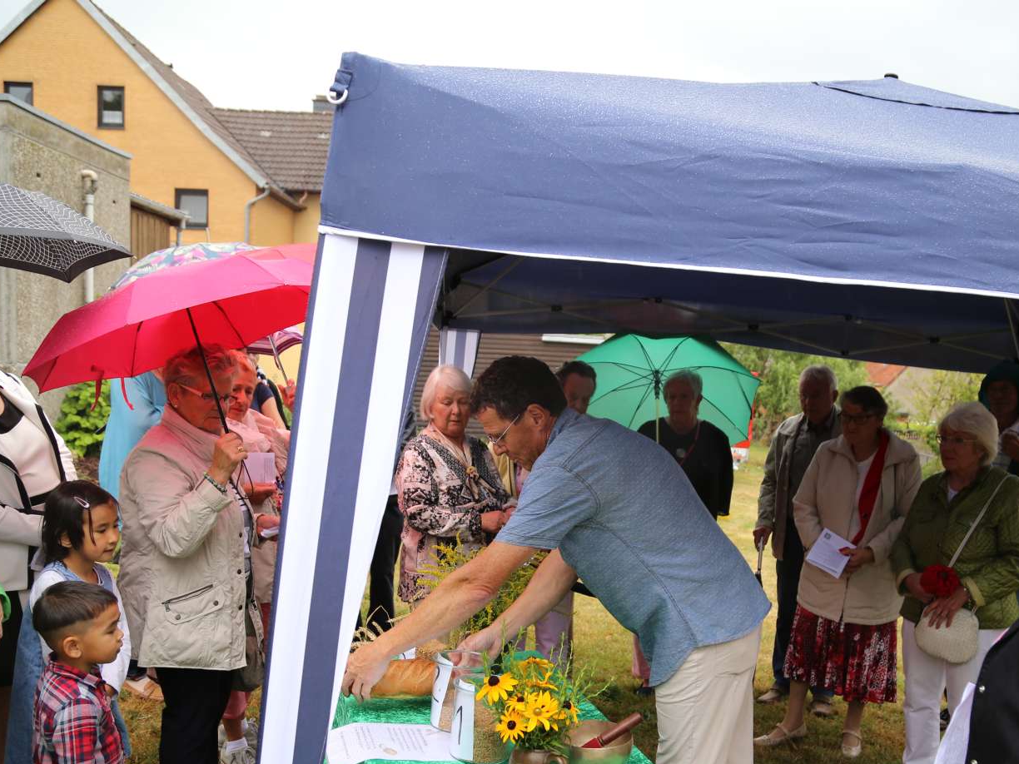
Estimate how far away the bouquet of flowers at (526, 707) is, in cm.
198.4
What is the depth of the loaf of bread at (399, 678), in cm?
245.7
